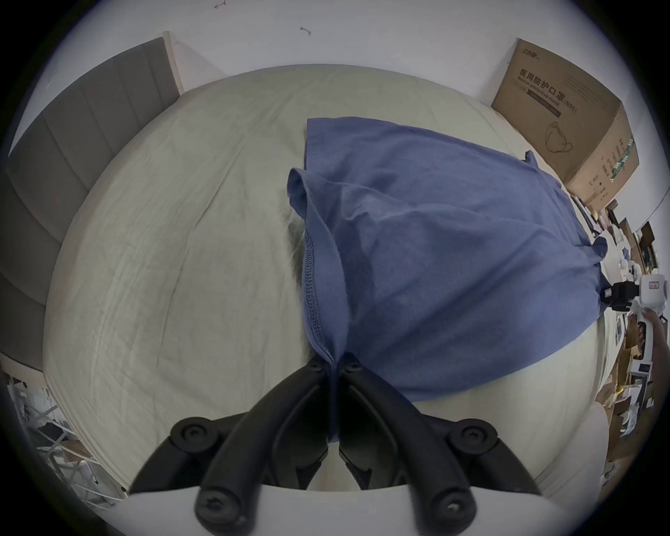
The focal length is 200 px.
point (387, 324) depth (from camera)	4.9 inches
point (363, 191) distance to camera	6.5 inches
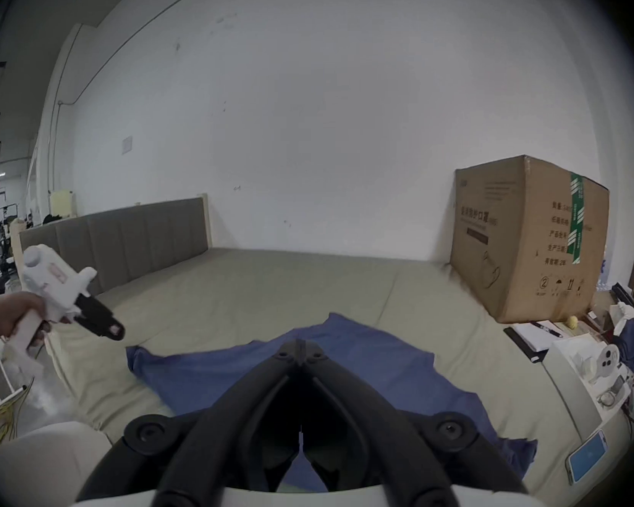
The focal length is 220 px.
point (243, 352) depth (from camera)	17.0 inches
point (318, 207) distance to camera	46.4 inches
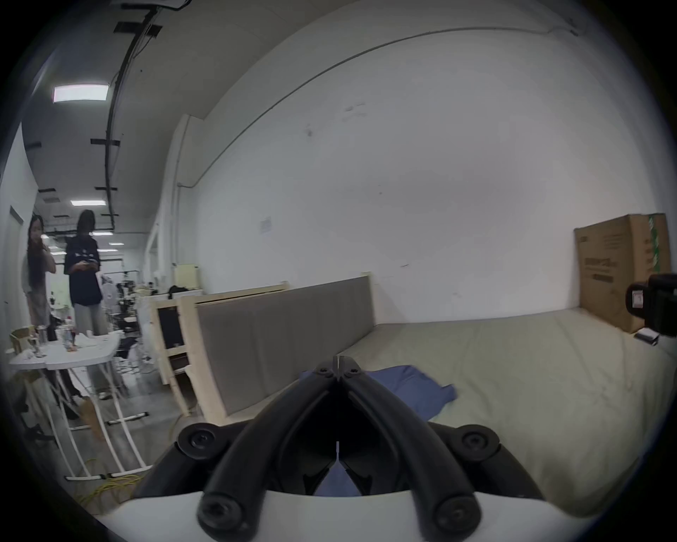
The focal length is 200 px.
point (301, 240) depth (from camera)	70.4 inches
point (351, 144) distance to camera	57.4 inches
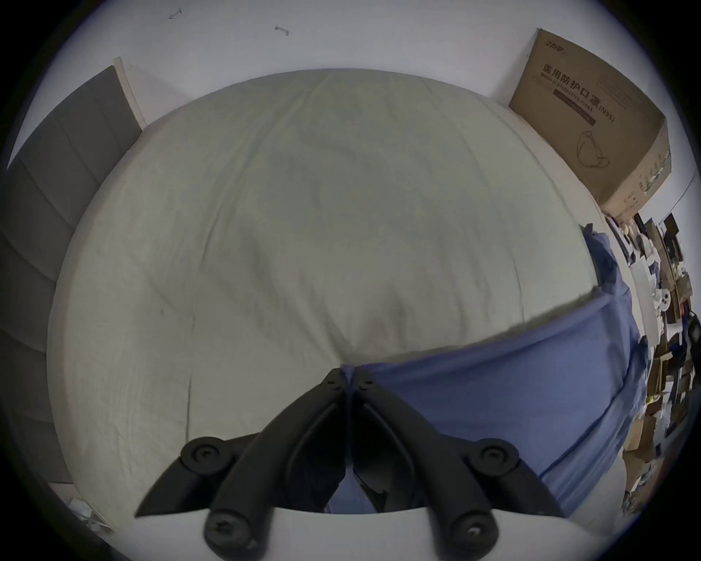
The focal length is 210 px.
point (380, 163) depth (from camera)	7.7 inches
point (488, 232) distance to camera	6.6 inches
